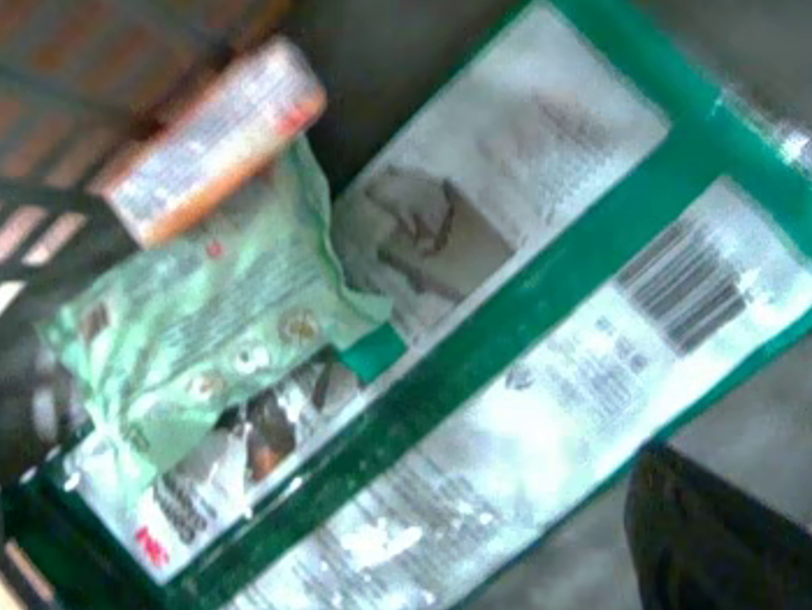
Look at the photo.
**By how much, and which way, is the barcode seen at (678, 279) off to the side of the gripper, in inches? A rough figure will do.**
5 in to the right

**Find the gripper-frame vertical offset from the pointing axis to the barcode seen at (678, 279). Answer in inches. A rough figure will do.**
2 in down

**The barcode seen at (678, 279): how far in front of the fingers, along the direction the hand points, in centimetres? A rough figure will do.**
14 cm

